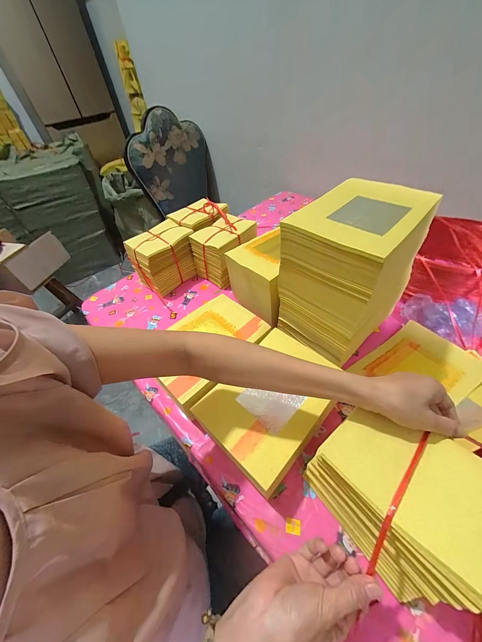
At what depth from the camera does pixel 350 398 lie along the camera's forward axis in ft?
0.915

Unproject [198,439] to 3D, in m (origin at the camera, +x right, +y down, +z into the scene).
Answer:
(-0.078, 0.220, 0.440)

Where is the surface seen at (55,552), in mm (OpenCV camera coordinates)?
(-129, 160, 165)

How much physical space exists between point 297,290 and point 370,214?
160 mm

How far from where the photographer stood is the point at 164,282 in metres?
0.690

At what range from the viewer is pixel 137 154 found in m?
1.104

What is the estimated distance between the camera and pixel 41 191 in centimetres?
163.2

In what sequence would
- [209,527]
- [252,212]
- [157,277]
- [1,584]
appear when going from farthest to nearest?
[252,212]
[157,277]
[209,527]
[1,584]

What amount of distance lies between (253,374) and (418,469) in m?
0.208

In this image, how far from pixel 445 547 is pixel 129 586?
0.951ft

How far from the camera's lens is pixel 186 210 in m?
0.749

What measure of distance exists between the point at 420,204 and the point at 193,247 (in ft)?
1.705

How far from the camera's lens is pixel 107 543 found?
21.5 cm

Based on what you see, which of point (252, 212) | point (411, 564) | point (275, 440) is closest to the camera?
point (411, 564)

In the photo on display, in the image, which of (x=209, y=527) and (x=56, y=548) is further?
(x=209, y=527)

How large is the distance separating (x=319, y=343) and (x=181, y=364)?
28.7 centimetres

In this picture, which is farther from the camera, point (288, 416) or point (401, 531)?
point (288, 416)

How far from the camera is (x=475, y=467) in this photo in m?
0.252

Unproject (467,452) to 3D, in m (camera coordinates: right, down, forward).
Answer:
(0.248, 0.145, 0.262)

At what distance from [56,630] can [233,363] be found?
233 millimetres

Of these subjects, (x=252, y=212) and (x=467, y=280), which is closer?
(x=467, y=280)

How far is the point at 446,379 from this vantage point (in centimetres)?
46.4

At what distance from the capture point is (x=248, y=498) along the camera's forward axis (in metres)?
0.379
